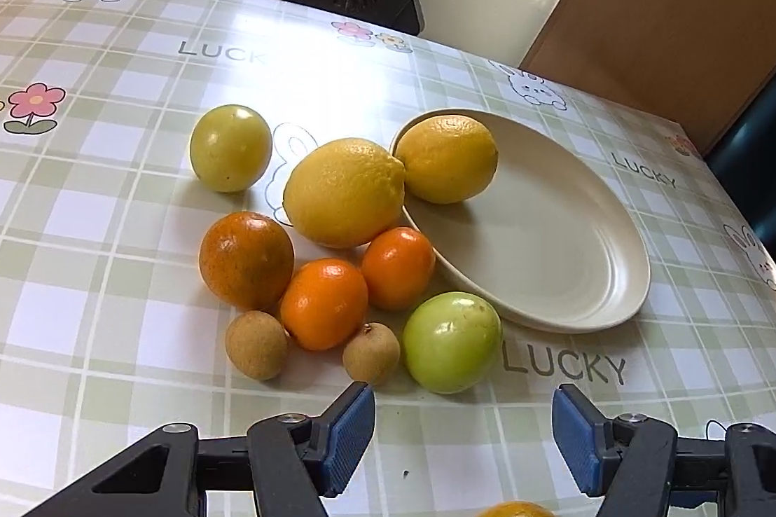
Query: If the yellow-green round fruit at <231, 148> were pushed directly away from the green apple, would it move to the right or left in the image?
Result: left
Query: In pixel coordinates where y counts downward from the top row, which of the green apple or the yellow-green round fruit at <231, 148> has the smaller y value?
Result: the yellow-green round fruit
Query: Which piece, left or right, would the yellow-green round fruit at <231, 148> land in if the picture were sliced top to bottom at a point between the yellow-green round fruit at <231, 148> and the green apple?
Result: left
Query: If the image were cropped to keep only x >= width / 2, would the part of the cream plate at <564, 246> be cut out?
Result: no
